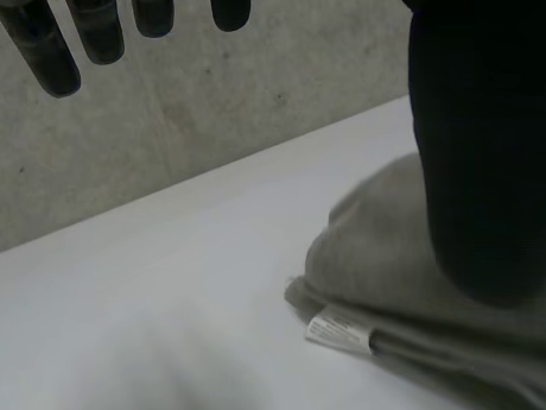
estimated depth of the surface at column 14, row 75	60cm
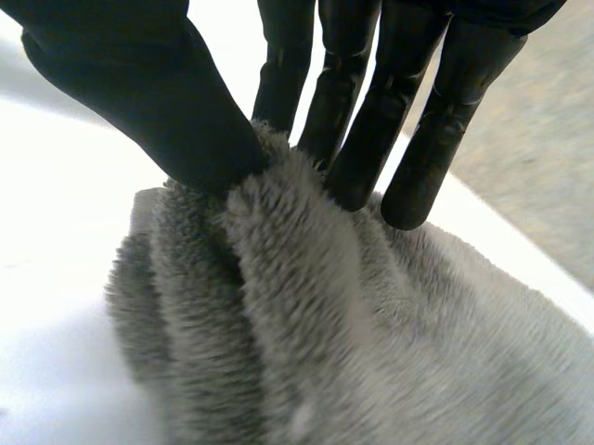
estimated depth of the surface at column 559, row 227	57cm
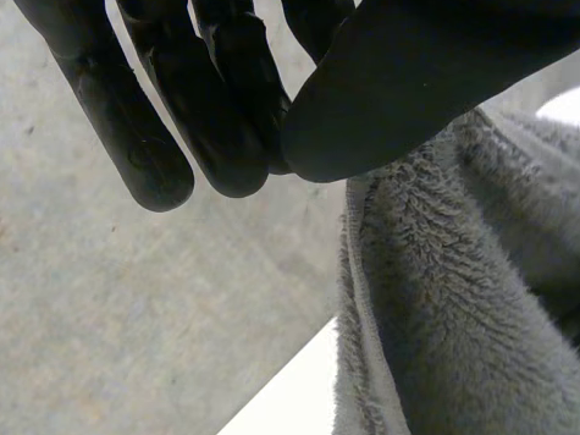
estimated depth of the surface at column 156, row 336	67cm
